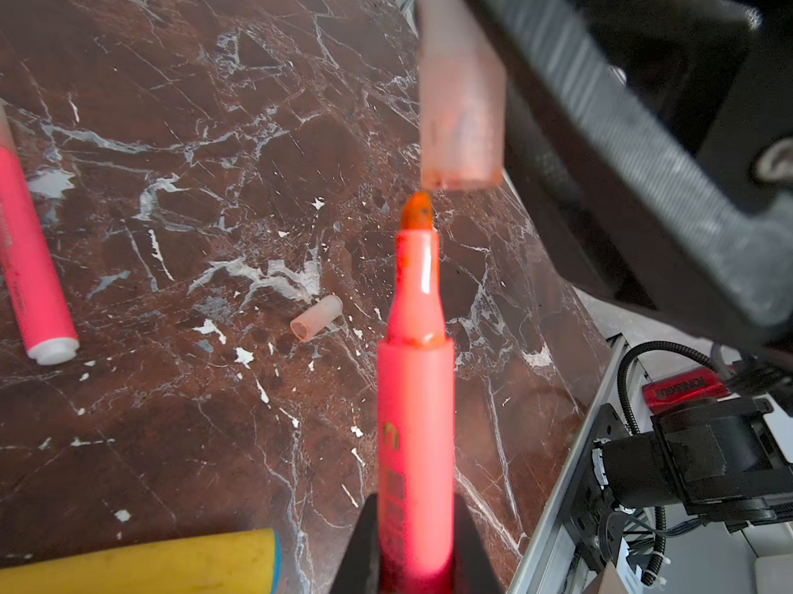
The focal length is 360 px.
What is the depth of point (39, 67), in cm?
20.2
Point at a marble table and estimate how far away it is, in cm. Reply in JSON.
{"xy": [188, 436], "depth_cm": 17.2}
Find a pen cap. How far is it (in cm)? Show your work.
Pixel: (461, 107)
Edge pixels: (419, 94), (505, 92)
Size in the image = sqrt((505 - 419)^2 + (94 - 92)^2) = 86 px
Real size ≈ 1.5 cm
Depth = focal length * real size / size in the image = 360 * 1.5 / 86 = 6.3 cm
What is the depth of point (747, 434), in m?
0.28
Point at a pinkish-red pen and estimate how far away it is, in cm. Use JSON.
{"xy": [415, 392], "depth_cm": 6.2}
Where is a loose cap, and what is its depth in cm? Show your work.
Pixel: (315, 325)
Edge pixels: (295, 334), (341, 301)
Size in the image = sqrt((341 - 295)^2 + (334 - 301)^2) = 57 px
Real size ≈ 3.7 cm
Depth = focal length * real size / size in the image = 360 * 3.7 / 57 = 23.4 cm
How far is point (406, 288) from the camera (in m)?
0.06
